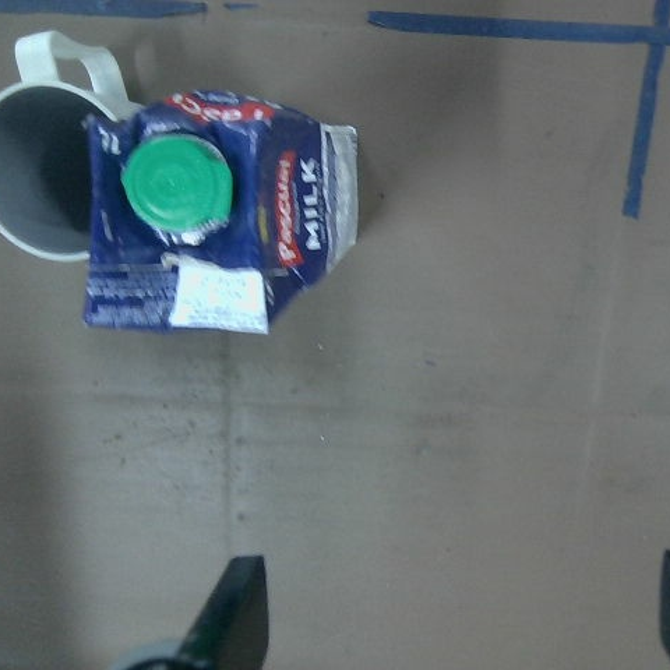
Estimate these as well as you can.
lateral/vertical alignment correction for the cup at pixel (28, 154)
Left: 214 mm, up: 134 mm.
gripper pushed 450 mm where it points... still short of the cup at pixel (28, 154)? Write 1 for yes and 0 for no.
0
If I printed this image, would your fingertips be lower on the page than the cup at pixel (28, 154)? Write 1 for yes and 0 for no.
1.
